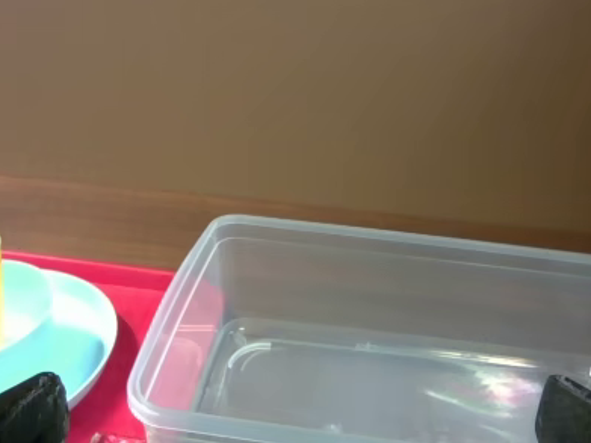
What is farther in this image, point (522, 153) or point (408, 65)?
point (522, 153)

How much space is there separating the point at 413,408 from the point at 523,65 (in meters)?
0.403

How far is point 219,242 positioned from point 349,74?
307 millimetres

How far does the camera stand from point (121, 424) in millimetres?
300

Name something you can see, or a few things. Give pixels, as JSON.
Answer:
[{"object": "clear tub", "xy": [428, 342]}]

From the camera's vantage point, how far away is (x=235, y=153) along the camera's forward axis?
0.601 metres

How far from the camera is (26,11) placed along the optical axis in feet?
1.771

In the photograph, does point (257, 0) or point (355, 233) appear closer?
point (355, 233)

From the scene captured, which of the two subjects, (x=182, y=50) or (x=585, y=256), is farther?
(x=182, y=50)

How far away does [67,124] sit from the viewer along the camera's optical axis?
595 millimetres

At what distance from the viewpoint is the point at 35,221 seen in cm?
52.7

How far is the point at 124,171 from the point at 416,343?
42.2 cm

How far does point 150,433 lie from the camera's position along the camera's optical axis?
198 mm

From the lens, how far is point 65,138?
1.979ft

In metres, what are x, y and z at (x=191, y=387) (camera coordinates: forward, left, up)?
(0.291, 0.061, -0.098)

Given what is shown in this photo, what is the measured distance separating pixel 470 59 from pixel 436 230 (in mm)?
199

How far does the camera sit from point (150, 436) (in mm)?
201

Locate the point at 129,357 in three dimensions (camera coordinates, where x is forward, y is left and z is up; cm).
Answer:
(35.4, 11.9, -9.8)
